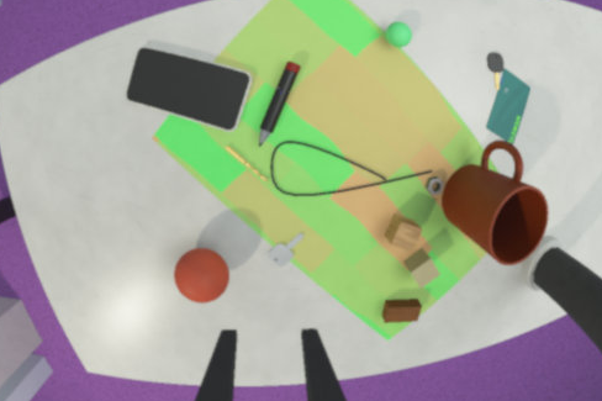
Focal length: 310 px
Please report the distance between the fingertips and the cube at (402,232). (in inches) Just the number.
9.6
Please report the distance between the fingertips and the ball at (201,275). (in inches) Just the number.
8.1
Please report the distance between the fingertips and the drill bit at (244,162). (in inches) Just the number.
9.2
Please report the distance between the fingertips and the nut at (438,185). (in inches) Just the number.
11.5
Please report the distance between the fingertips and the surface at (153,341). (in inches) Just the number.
15.6
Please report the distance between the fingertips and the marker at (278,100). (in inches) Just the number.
9.5
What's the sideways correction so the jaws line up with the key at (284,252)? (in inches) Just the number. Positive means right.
0.8
